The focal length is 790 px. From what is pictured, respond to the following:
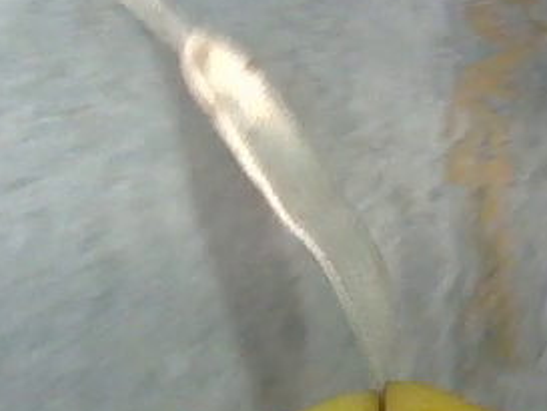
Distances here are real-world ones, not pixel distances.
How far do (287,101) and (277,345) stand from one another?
0.126 ft

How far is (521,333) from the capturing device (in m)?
0.12

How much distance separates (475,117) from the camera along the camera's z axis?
0.409 ft

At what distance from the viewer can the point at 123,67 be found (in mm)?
130

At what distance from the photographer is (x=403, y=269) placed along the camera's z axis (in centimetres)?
12.2

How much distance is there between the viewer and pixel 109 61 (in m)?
0.13

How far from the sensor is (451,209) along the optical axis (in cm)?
12.3

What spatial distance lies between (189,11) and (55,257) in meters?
0.04

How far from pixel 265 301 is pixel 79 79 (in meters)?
0.05

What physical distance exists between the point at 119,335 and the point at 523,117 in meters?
0.07

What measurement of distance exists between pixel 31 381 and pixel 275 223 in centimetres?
4.3

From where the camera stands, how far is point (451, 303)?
0.12 m

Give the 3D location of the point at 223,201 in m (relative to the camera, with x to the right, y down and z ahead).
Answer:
(-0.008, -0.001, 0.126)

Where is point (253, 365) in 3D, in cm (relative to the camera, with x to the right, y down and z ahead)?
(-0.3, 2.4, 12.2)

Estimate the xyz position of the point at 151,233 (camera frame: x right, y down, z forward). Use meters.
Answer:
(-0.019, 0.004, 0.126)

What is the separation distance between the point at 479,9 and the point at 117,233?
2.74 inches

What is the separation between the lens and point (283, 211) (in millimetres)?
125

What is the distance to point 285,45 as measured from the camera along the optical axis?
0.13 meters
